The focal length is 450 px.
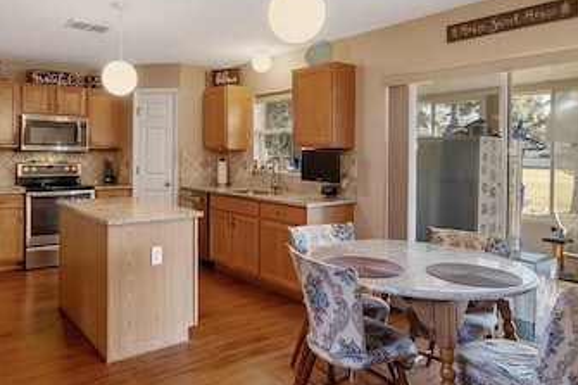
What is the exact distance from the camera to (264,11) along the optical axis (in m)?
3.61

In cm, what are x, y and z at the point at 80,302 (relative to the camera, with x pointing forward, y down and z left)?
(331, 82, 158)

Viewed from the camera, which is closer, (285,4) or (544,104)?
(285,4)

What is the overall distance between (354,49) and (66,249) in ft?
10.6

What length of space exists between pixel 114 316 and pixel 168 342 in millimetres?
470

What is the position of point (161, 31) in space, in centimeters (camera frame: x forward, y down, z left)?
(413, -156, 125)

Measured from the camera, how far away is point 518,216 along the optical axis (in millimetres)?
3618

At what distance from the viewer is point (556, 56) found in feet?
10.5

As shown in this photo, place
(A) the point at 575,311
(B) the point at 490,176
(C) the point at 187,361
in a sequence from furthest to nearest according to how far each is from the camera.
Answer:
(B) the point at 490,176 > (C) the point at 187,361 > (A) the point at 575,311

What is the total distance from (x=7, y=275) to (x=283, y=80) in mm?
3781

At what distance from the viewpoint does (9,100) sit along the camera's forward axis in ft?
16.3

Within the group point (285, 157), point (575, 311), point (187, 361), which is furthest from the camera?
point (285, 157)

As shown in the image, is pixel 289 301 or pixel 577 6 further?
pixel 289 301

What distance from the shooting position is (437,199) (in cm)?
424

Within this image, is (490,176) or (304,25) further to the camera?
(490,176)

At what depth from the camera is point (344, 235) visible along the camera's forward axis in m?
3.23

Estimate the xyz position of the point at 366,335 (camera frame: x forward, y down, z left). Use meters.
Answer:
(2.32, 0.67, -0.35)

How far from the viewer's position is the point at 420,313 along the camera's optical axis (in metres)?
2.29

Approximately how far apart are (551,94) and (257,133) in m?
3.08

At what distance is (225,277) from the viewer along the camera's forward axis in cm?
514

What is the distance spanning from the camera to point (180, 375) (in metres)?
2.81

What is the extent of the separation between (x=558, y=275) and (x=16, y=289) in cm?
500

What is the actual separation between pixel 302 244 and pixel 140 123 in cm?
367
